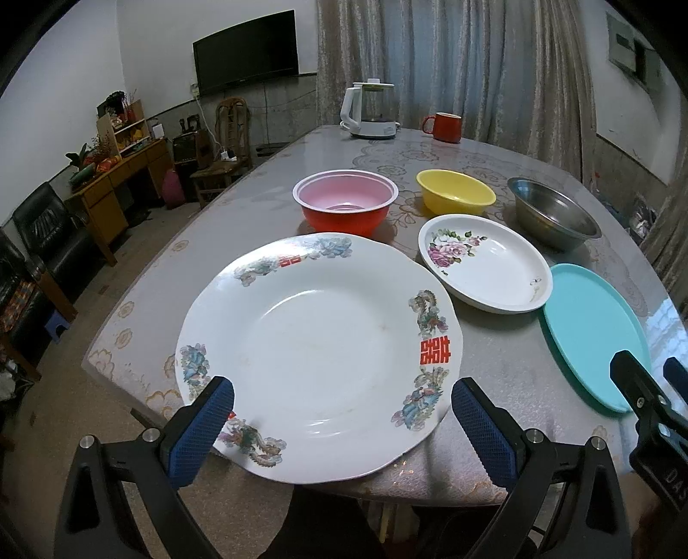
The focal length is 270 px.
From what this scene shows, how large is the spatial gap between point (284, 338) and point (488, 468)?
0.165m

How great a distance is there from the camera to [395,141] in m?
0.616

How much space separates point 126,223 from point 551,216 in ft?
9.743

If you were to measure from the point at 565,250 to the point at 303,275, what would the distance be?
0.374 m

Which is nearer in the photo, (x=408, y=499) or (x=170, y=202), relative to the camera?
(x=408, y=499)

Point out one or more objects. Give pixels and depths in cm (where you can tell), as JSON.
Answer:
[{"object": "yellow bowl", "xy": [455, 198]}, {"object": "red characters", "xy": [428, 351], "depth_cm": 16.4}, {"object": "steel bowl", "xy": [552, 219]}, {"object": "red bowl", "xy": [345, 206]}, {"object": "teal plate", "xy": [595, 333]}, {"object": "floral plate", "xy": [486, 268], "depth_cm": 25.4}]

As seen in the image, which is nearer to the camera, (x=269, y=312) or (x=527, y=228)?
(x=269, y=312)

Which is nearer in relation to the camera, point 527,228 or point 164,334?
point 164,334

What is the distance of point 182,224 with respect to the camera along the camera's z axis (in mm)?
1931

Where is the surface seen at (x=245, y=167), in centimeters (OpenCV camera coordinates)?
(-81.3, -111.3, 192.6)

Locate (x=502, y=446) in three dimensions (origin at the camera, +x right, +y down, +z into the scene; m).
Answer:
(0.051, 0.047, 0.063)

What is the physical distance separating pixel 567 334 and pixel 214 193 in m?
2.314

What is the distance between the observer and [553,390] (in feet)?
0.523

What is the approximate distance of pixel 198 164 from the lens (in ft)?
6.353

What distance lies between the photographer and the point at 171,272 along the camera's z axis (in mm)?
274

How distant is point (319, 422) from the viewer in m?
0.151

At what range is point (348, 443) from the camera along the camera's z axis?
128mm

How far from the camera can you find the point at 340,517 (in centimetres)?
29.1
